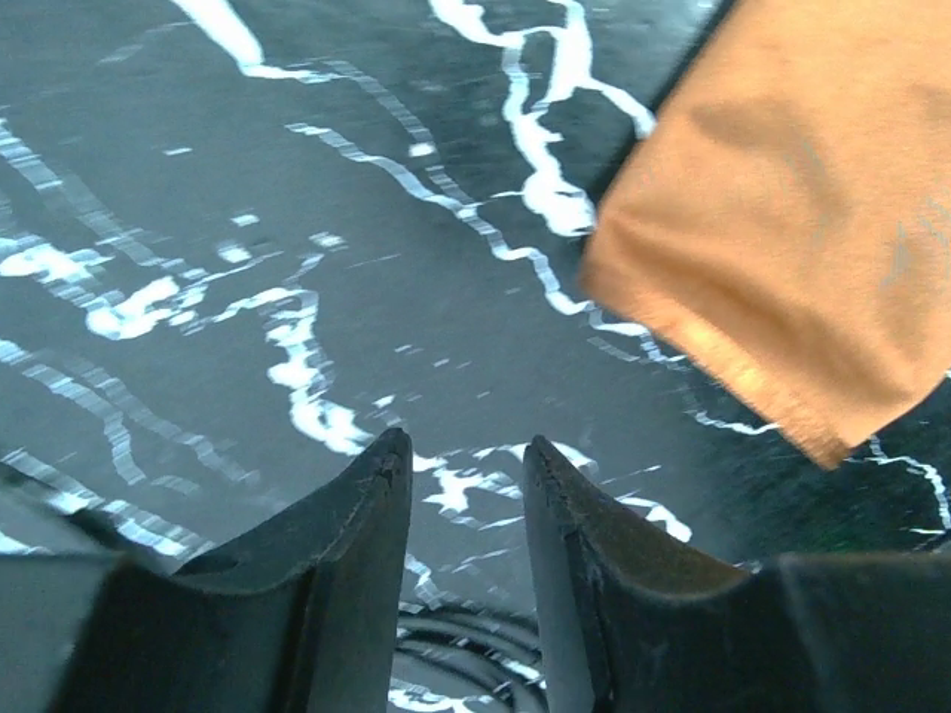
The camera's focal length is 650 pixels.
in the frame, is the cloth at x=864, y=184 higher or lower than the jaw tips Higher
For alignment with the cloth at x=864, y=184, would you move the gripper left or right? Right
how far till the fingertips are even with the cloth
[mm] 37 mm
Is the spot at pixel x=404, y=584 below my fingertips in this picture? Yes
